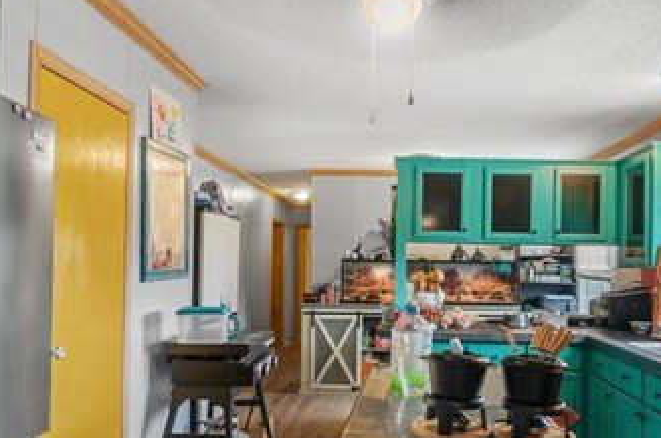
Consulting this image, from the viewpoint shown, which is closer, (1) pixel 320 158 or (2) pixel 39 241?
(2) pixel 39 241

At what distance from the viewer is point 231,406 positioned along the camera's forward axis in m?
2.79

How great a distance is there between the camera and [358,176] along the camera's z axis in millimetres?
6989

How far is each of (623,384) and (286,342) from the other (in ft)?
22.8

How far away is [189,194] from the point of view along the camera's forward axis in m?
3.39

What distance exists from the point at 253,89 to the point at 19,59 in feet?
6.25

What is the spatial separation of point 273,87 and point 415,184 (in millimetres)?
1391

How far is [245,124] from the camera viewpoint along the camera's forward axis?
191 inches

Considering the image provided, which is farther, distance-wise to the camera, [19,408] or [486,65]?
[486,65]

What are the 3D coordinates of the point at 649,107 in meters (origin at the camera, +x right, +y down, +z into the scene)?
(2.25, -0.78, 3.81)

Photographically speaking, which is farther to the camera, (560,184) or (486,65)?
(560,184)

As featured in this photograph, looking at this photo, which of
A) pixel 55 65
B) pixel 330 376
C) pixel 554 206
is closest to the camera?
pixel 55 65

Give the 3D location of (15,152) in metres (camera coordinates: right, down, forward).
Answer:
(-0.77, -0.16, 1.54)

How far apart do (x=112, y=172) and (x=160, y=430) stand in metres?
1.36

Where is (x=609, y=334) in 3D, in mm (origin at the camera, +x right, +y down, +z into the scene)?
(1972, 812, 3747)

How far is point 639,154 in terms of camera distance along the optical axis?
3897 millimetres

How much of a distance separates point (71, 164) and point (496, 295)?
4.73 metres

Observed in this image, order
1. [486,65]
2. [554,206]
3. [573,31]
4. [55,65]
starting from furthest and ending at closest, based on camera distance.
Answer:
[554,206]
[486,65]
[573,31]
[55,65]

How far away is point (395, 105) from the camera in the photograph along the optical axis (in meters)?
4.11

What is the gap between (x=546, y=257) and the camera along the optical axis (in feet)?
19.8

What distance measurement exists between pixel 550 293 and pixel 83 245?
5.04 metres

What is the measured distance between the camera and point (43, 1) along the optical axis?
2.18 m

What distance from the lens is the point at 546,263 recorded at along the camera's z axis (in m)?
6.01
